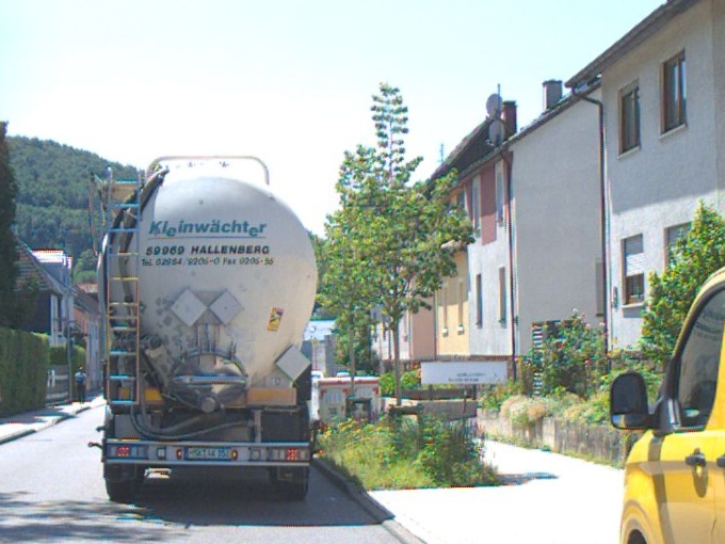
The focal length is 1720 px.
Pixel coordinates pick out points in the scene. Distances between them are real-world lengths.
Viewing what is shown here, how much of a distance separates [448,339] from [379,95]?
36.8 meters

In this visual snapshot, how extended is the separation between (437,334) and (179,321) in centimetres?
4530

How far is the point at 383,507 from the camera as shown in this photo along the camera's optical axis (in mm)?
19353

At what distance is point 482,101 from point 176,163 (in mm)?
42032

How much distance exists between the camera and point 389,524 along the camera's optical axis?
17.7 metres

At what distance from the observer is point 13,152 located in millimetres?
65156

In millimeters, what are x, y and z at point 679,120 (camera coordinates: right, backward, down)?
(5705, -31881, -2598)

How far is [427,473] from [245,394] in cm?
408

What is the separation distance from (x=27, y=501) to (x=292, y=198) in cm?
486

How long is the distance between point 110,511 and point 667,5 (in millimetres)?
14833

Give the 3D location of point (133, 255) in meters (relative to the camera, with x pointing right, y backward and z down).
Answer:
(-2.50, -18.73, -0.17)

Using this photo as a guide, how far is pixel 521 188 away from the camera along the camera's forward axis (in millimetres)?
47433

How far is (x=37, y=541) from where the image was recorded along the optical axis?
1562 centimetres

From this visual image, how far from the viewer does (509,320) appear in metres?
48.9

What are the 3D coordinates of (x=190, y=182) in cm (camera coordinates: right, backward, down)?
(-189, -1894, -93)

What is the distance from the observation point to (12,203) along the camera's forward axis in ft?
207

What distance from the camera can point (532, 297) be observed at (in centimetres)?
4735

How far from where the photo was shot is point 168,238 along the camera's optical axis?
1869 cm
